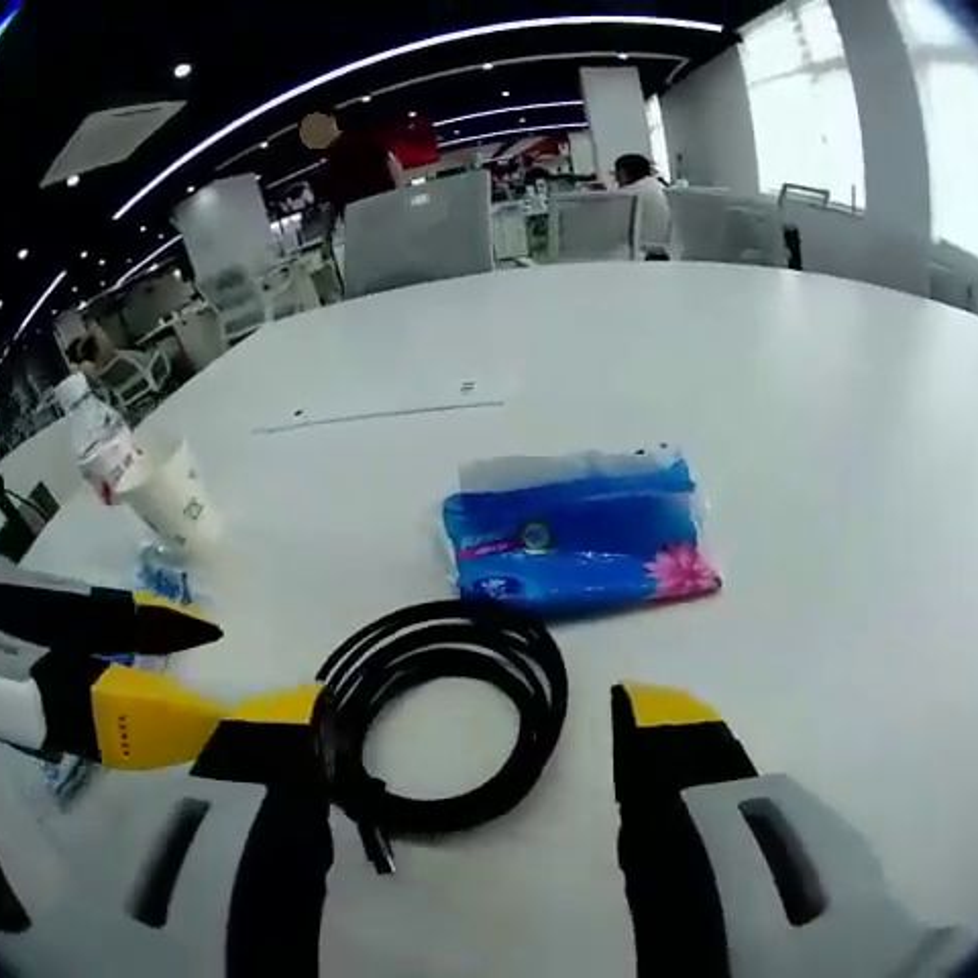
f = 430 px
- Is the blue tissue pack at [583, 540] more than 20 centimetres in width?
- No.
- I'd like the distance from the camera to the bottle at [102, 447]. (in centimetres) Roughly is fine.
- 26 centimetres.
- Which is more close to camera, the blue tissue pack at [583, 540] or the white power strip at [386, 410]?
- The blue tissue pack.
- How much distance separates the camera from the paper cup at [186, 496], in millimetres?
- 287 millimetres.
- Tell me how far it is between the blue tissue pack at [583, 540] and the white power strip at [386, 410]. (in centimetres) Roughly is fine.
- 27 centimetres.
